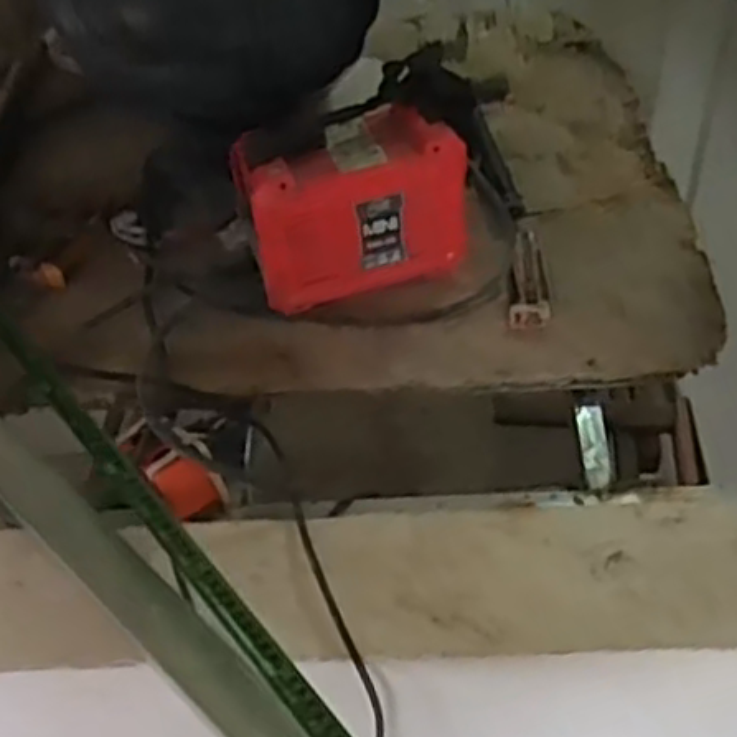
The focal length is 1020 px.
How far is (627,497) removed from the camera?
0.890 meters

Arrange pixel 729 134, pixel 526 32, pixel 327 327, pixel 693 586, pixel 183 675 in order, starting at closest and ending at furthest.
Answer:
pixel 183 675, pixel 693 586, pixel 327 327, pixel 526 32, pixel 729 134

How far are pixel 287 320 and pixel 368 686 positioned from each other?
0.387m

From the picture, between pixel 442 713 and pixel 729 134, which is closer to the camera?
pixel 442 713

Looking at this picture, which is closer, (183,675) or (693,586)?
(183,675)

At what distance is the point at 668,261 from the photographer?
3.471 feet

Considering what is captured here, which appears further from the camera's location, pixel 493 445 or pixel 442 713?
pixel 493 445

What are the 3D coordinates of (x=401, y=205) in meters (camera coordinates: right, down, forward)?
(0.031, -0.156, 0.986)

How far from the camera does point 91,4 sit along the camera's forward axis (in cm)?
81.5

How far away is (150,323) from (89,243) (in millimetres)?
160

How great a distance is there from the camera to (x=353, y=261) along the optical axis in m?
1.001

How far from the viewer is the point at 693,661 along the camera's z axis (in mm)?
781

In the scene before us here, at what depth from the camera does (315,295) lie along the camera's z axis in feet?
3.297

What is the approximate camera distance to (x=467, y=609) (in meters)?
0.795

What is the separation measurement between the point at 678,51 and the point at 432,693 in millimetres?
1427

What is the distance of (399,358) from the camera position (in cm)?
99.8

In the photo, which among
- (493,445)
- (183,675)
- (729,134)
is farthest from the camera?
(493,445)

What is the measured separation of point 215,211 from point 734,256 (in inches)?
39.29

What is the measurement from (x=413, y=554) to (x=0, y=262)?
57.8 cm

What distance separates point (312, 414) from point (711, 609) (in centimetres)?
109.3

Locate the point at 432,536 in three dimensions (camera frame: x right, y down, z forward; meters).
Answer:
(0.053, 0.140, 0.842)

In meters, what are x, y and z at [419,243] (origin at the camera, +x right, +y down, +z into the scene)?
(0.051, -0.125, 1.025)

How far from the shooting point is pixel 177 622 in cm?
77.9
